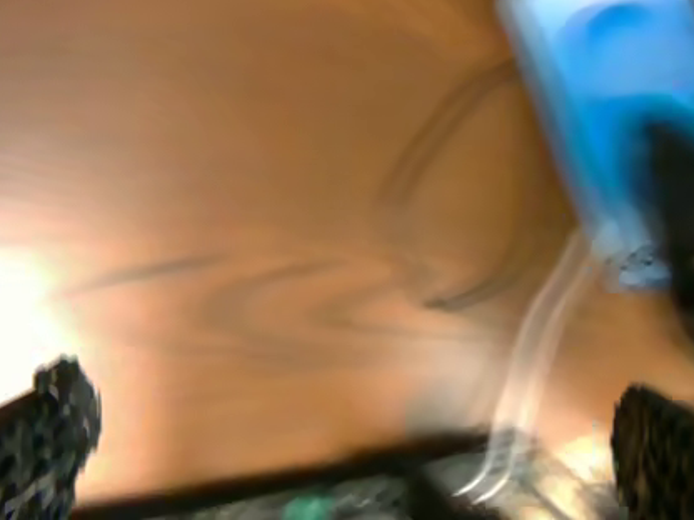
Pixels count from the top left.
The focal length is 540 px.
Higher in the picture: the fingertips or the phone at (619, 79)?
the phone at (619, 79)
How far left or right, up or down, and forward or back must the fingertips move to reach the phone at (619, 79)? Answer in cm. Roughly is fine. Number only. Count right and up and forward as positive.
(+12, +2, +18)
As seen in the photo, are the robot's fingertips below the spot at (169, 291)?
yes
